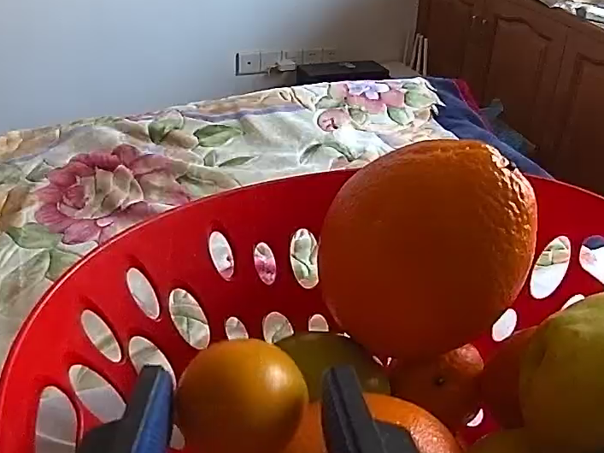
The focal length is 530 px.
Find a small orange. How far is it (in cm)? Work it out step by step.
Position in the image: (242, 402)
Endpoints: (188, 364), (291, 438)
Span in pixels = √((291 − 188)² + (438 − 364)²) = 127 px
True span ≈ 2.9 cm
Depth = focal length × true span ÷ span in pixels = 530 × 2.9 ÷ 127 = 12.1 cm
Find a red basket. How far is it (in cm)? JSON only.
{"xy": [101, 296], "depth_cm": 16.9}
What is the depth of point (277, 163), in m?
0.956
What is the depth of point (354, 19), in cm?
185.9
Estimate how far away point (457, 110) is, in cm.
112.9
